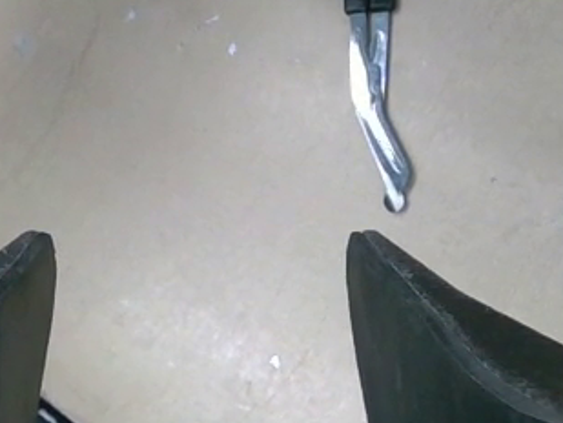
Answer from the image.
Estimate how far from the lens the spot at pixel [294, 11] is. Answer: 41 centimeters.
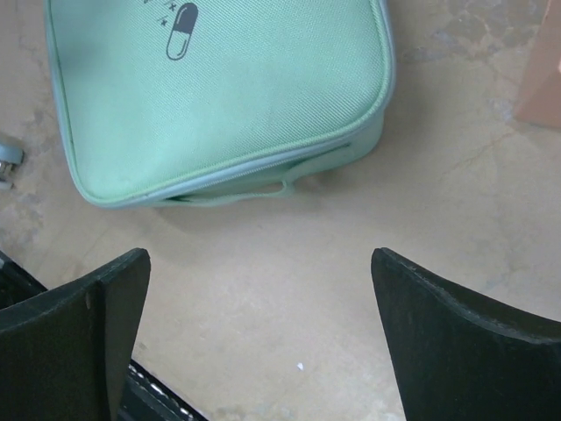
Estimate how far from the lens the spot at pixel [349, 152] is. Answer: 28 centimeters.
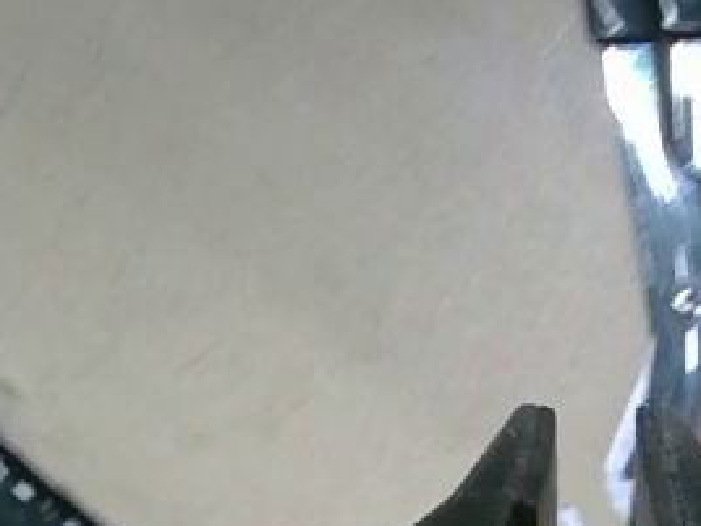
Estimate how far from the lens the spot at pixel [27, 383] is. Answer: 31 centimeters.
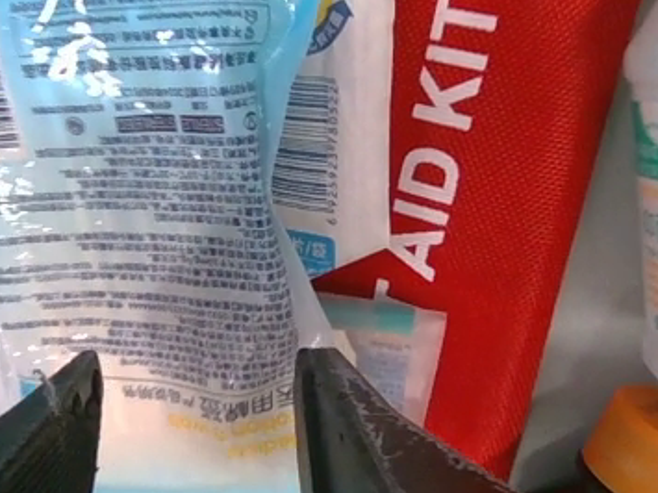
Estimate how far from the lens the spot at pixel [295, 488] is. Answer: 18 centimeters.
